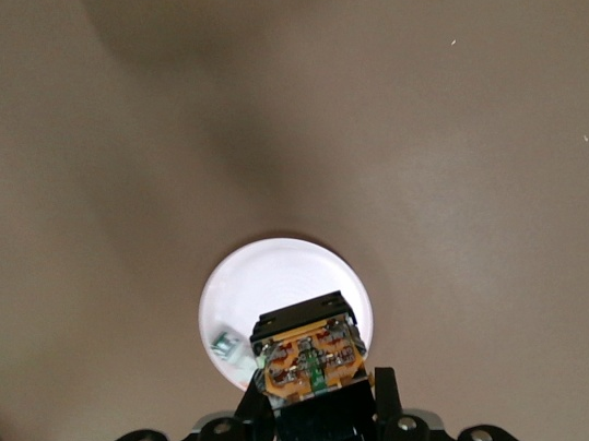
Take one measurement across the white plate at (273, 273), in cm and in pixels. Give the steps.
Real size ≈ 18.1 cm
Opposite edges: (200, 331), (359, 279)
Size in pixels = √((359 - 200)² + (331 - 279)²) = 167 px
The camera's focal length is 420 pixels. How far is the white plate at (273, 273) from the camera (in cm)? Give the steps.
Distance = focal length · real size / size in pixels = 420 · 18.1 / 167 = 45.5 cm
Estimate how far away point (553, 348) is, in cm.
46.7
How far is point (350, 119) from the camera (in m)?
0.436
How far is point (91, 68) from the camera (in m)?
0.435
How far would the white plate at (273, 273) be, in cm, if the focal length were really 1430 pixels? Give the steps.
Distance = focal length · real size / size in pixels = 1430 · 18.1 / 167 = 155.0 cm
